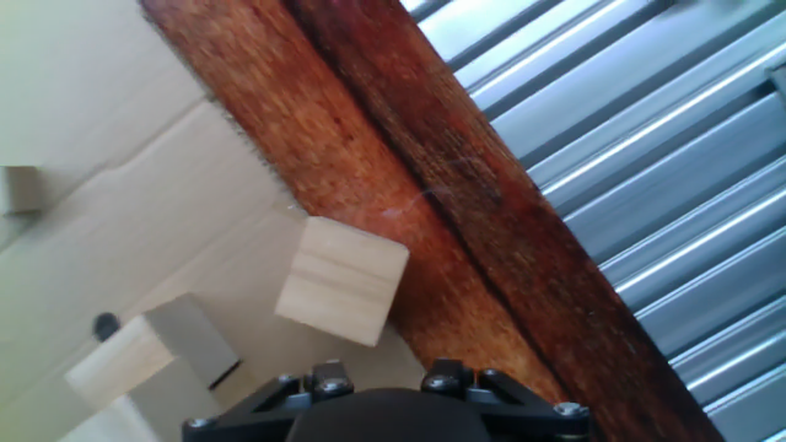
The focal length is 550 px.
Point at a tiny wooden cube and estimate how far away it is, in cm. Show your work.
Pixel: (348, 263)
Opposite edges: (324, 331), (360, 230)
Apparent span = sqrt((360 - 324)^2 + (331 - 230)^2) = 107 px
True span ≈ 6.0 cm
Distance = focal length * true span / apparent span = 550 * 6.0 / 107 = 30.8 cm
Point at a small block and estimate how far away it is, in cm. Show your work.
Pixel: (20, 179)
Opposite edges: (21, 166), (21, 213)
Apparent span = 213 - 166 = 47 px
True span ≈ 3.1 cm
Distance = focal length * true span / apparent span = 550 * 3.1 / 47 = 36.3 cm
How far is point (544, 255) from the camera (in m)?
0.367
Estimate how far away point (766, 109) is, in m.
0.350
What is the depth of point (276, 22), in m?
0.370
